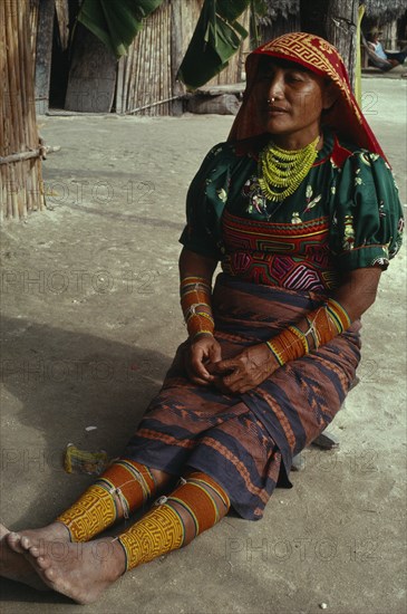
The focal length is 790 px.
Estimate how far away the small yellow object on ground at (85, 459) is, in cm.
291.8
